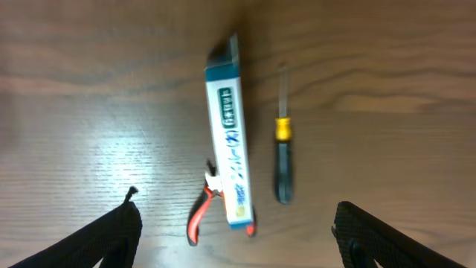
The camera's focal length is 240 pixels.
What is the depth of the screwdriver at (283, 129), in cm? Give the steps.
Actual size ≈ 14.7 cm
Opposite edges: (283, 65), (283, 203)
Size in pixels = 203 − 65 = 138 px
Depth = focal length × actual size / size in pixels = 240 × 14.7 / 138 = 25.6 cm
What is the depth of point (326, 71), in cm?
23.8
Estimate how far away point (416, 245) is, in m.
0.061
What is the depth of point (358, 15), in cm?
22.2
